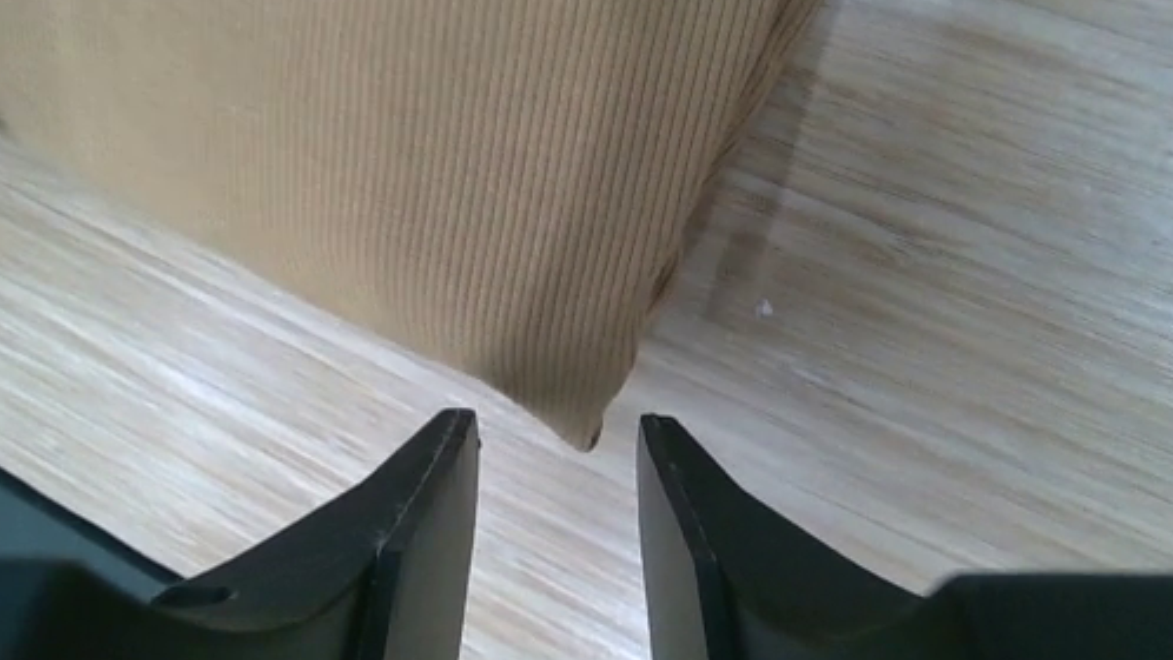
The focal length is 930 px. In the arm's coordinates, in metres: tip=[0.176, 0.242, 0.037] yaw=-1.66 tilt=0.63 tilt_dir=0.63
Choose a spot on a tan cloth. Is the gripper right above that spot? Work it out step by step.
Tan cloth: pixel (420, 29)
Going straight down, the gripper lands at: (551, 433)
Gap right in the picture ≈ -0.018 m
Gap up in the picture ≈ 0.063 m
Picture right, in the arm's axes = (cos(yaw), sin(yaw)) = (cos(-1.66), sin(-1.66)) = (-0.089, -0.996)
Picture up, in the arm's axes = (-sin(yaw), cos(yaw)) = (0.996, -0.089)
Move = gap right × picture right + gap up × picture up = -0.018 × (-0.089, -0.996) + 0.063 × (0.996, -0.089) = (0.064, 0.012) m
Goal = tip + move = (0.176, 0.242) + (0.064, 0.012) = (0.240, 0.254) m
Distance to move = √(0.064² + 0.012²) = 0.065 m
Lined up (within 0.02 m)? 0.065 ≥ 0.02, so no
